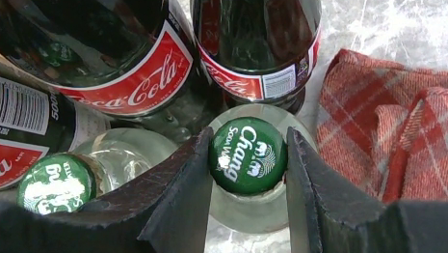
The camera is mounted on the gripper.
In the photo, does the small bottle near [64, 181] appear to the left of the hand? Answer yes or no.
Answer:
yes
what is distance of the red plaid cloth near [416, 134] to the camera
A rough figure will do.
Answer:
approximately 255 millimeters
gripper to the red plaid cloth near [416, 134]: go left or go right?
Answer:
right
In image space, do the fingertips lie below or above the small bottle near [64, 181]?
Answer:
above
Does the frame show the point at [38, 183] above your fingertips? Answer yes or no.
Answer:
no
